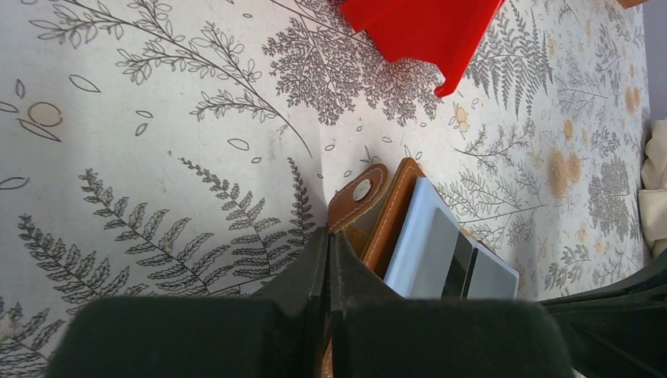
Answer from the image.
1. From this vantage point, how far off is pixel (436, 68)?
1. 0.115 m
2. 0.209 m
2
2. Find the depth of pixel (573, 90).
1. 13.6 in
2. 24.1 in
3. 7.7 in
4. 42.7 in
1
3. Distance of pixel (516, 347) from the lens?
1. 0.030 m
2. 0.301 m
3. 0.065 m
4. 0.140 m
1
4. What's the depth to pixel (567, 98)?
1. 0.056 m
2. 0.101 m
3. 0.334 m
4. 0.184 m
3
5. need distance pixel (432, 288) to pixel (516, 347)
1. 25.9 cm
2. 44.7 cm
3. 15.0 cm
3
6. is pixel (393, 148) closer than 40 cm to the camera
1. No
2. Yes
2
